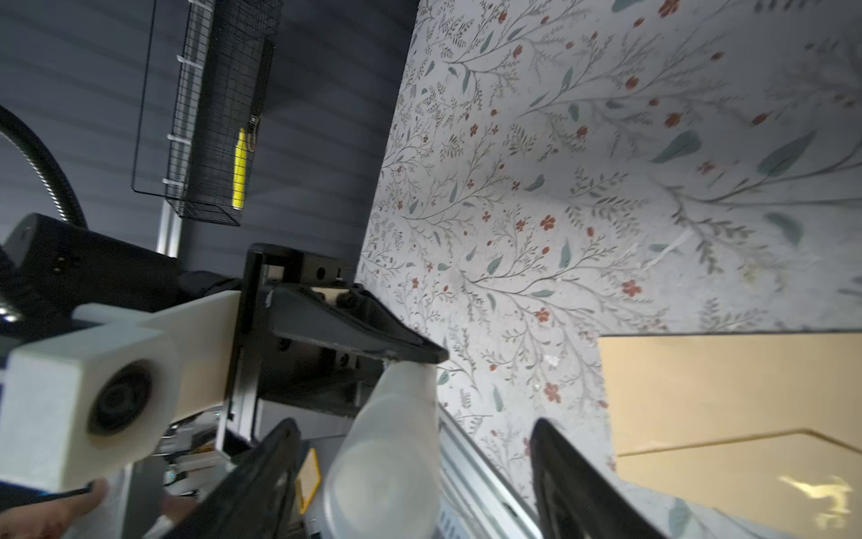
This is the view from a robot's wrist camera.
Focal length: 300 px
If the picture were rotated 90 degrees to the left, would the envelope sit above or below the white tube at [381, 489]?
above
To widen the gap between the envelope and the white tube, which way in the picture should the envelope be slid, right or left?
right
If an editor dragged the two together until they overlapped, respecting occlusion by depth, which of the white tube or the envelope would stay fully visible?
the white tube
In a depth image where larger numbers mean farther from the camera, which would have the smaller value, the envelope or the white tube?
the white tube
